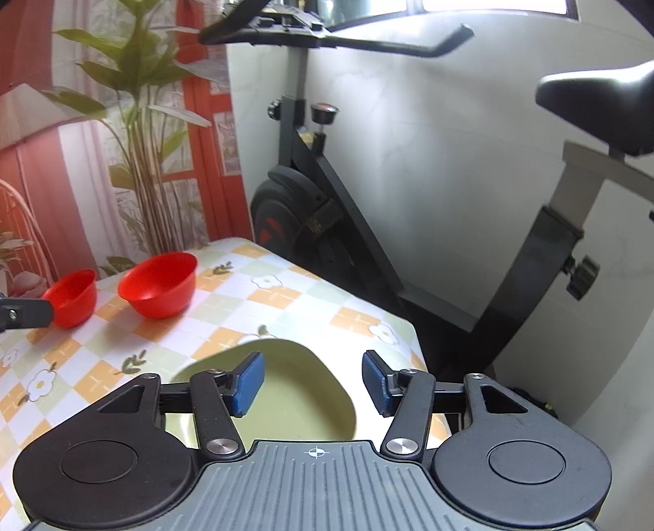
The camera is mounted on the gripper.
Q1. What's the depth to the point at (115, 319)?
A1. approximately 38.3 centimetres

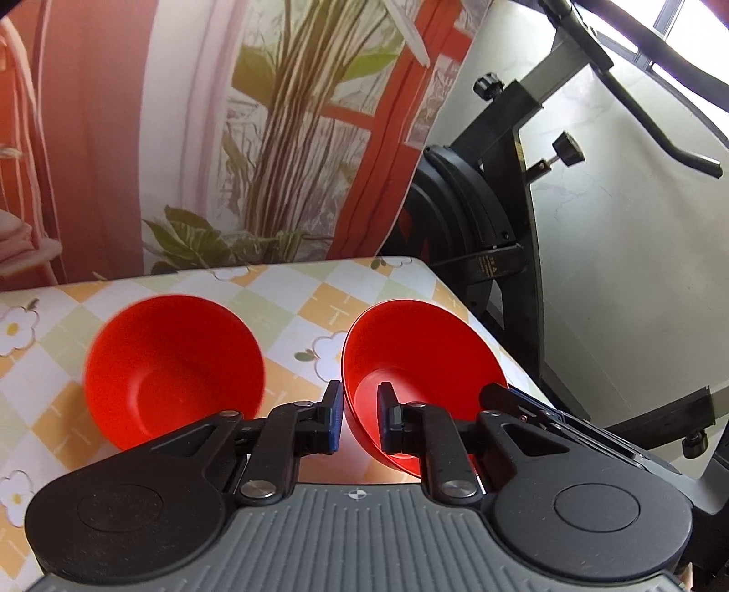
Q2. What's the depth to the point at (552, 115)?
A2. approximately 61.6 centimetres

